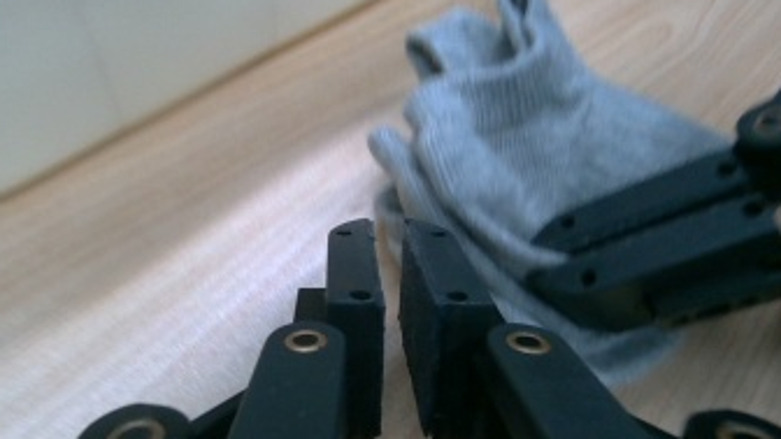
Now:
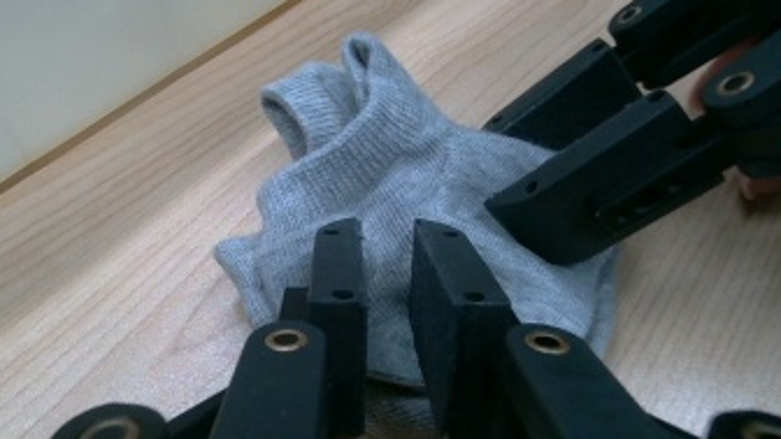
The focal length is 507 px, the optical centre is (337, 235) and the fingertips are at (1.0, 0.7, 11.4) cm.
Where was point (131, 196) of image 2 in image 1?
[224, 174]
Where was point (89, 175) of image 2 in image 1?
[181, 148]
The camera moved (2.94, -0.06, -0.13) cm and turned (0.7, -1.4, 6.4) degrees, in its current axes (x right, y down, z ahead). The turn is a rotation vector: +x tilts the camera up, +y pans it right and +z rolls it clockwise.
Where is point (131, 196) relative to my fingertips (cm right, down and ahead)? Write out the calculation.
In image 1: (224, 174)
Lens distortion: small
With the camera's turn undone = (224, 174) rotated by (-0.7, 1.4, -6.4) degrees = (231, 193)
Disparity in x = 231 - 131 = 100 px
Pixels from centre = 231 - 337 = -106 px
Depth = (focal length * move right - pixels from centre * move ahead) / disparity = (507 * 2.94 - (-106) * (-0.13)) / 100 = (1490.58 - 13.78) / 100 = 1476.8 / 100 = 14.8 cm
Right of the camera = (x - centre x) * depth / focal length = (131 - 337) * 14.8 / 507 = -6.0 cm
Down from the camera = (y - centre y) * depth / focal length = (196 - 235) * 14.8 / 507 = -1.1 cm
From the fingertips = (right, down, depth) - fingertips = (-6.0, -1.1, 14.8) - (1.0, 0.7, 11.4) = (-7.0, -1.8, 3.4) cm
Between the fingers? no
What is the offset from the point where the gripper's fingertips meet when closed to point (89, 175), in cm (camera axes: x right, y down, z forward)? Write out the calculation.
In image 1: (181, 148)
Lens distortion: small
With the camera's turn undone = (181, 148) rotated by (-0.7, 1.4, -6.4) degrees = (186, 172)
Disparity in x = 186 - 89 = 97 px
Pixels from centre = 186 - 337 = -151 px
Depth = (focal length * move right - pixels from centre * move ahead) / disparity = (507 * 2.94 - (-151) * (-0.13)) / 97 = (1490.58 - 19.63) / 97 = 1470.95 / 97 = 15.2 cm
Right of the camera = (x - centre x) * depth / focal length = (89 - 337) * 15.2 / 507 = -7.4 cm
Down from the camera = (y - centre y) * depth / focal length = (175 - 235) * 15.2 / 507 = -1.8 cm
From the fingertips = (right, down, depth) - fingertips = (-7.4, -1.8, 15.2) - (1.0, 0.7, 11.4) = (-8.4, -2.5, 3.8) cm
Between the fingers? no
